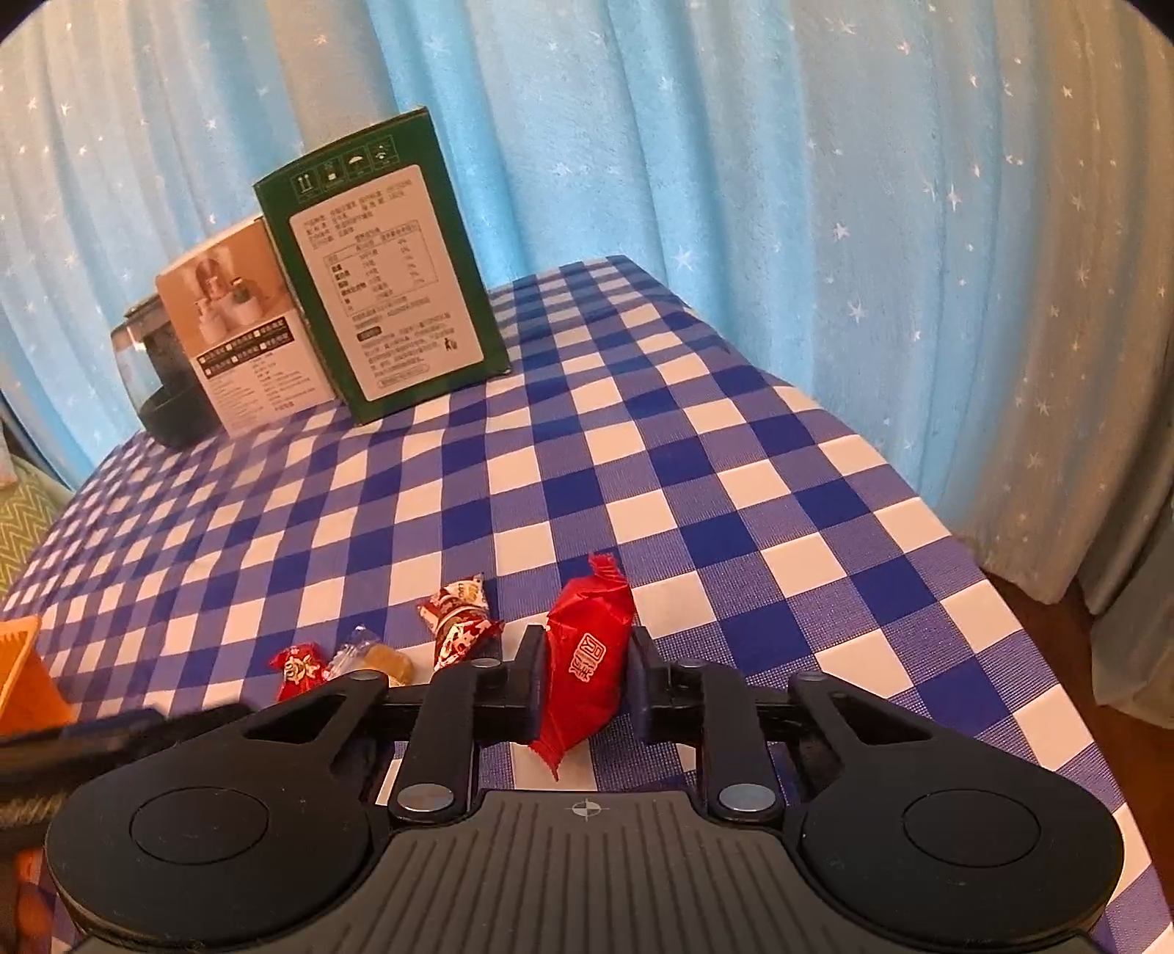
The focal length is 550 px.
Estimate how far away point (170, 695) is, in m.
0.225
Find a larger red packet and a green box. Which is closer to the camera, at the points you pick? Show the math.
Larger red packet: at (588, 621), depth ≈ 13.5 cm
Green box: at (373, 246), depth ≈ 31.6 cm
Compare the depths: 13.5 < 31.6
Closer to the camera: larger red packet
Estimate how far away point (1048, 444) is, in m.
0.723
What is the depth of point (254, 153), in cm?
54.8
